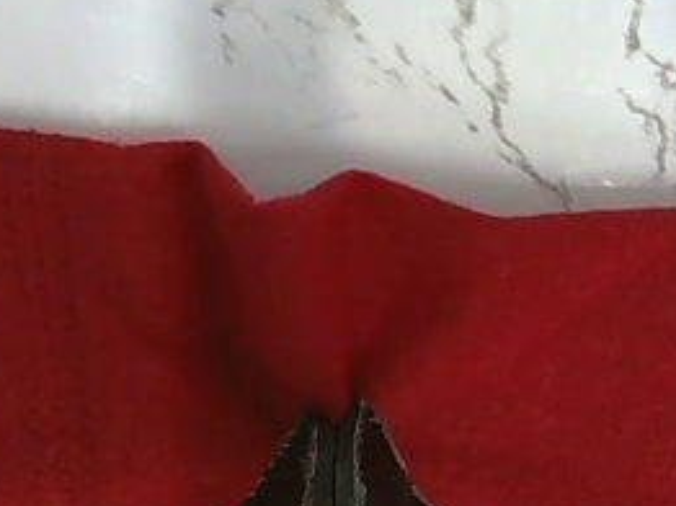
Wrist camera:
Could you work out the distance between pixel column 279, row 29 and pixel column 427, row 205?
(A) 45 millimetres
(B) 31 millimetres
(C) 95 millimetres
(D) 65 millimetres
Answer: B
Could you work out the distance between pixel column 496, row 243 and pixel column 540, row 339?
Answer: 16 millimetres
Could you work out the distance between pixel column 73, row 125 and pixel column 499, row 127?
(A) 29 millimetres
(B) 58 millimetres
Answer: B
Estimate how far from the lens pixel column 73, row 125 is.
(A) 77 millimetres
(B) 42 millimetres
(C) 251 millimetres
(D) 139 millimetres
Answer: D
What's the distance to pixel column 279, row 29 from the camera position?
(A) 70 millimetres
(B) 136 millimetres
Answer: B
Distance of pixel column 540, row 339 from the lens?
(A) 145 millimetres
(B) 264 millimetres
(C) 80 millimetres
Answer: A
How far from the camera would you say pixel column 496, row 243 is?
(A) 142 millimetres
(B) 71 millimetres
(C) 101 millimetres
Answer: A
